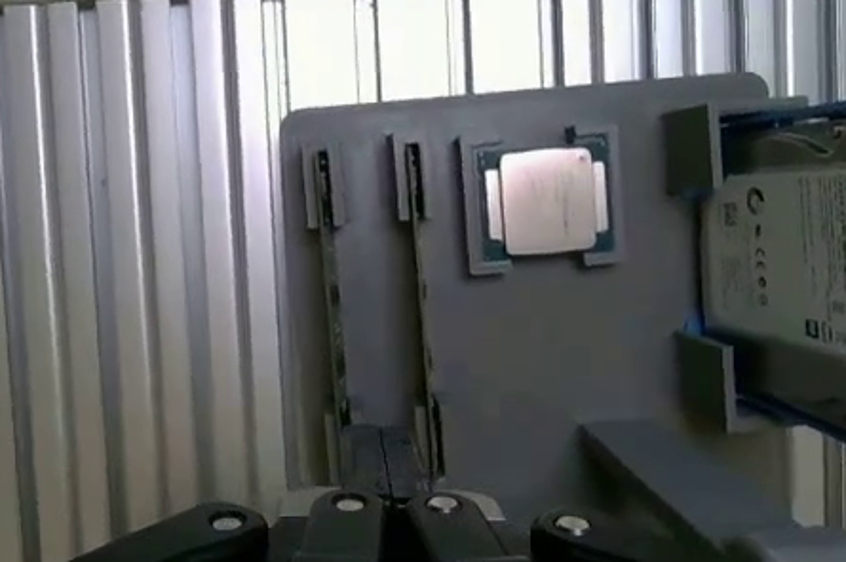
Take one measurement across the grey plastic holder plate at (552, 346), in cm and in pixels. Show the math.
Real size ~ 17.3 cm
Opposite edges: (289, 303), (694, 294)
Apparent size = sqrt((694 - 289)**2 + (303 - 294)**2) = 405 px
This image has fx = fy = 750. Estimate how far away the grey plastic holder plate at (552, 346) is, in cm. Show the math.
Distance = focal length * real size / apparent size = 750 * 17.3 / 405 = 32.0 cm
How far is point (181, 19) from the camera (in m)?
0.325
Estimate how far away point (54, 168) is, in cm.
32.5
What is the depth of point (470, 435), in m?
0.319
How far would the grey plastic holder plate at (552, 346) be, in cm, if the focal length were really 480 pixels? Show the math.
Distance = focal length * real size / apparent size = 480 * 17.3 / 405 = 20.5 cm
